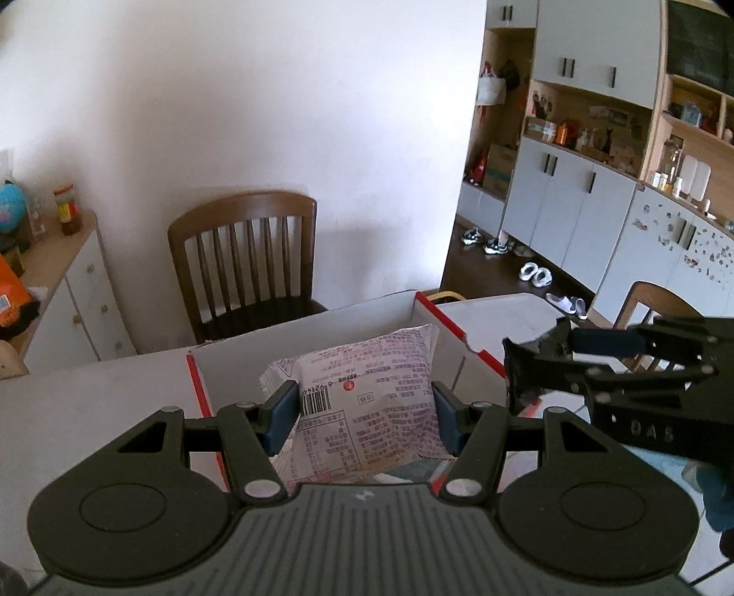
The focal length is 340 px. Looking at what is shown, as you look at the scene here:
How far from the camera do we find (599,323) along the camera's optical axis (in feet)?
6.197

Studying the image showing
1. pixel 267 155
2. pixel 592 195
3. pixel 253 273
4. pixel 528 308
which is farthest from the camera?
pixel 592 195

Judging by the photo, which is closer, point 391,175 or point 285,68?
point 285,68

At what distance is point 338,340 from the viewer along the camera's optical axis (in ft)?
1.308

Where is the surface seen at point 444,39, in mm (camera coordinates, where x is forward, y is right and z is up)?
(879, 273, 897)

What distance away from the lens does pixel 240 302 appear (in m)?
1.069

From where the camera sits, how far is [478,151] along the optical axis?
2.710 m

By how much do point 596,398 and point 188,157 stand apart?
1.028 metres

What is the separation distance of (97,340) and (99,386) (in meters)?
0.476

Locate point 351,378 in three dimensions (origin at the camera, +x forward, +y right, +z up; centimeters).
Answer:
(13.2, -0.5, -2.8)

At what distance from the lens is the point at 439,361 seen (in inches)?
16.32

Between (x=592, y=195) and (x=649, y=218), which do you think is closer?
(x=649, y=218)

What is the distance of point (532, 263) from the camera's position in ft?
7.663

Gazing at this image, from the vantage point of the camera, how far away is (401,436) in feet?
0.399

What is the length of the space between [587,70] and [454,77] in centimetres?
139.7

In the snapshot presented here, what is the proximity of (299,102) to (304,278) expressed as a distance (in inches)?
22.46

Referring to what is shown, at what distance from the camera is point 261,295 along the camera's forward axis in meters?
1.115

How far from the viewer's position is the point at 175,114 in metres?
0.731

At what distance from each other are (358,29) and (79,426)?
3.743ft

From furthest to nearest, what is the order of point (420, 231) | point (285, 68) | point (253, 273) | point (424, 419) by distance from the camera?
point (420, 231) → point (253, 273) → point (285, 68) → point (424, 419)

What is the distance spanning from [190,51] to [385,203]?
0.827 m

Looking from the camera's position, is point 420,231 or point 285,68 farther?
point 420,231

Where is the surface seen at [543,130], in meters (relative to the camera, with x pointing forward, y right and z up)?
(1.969, 1.283, 1.242)
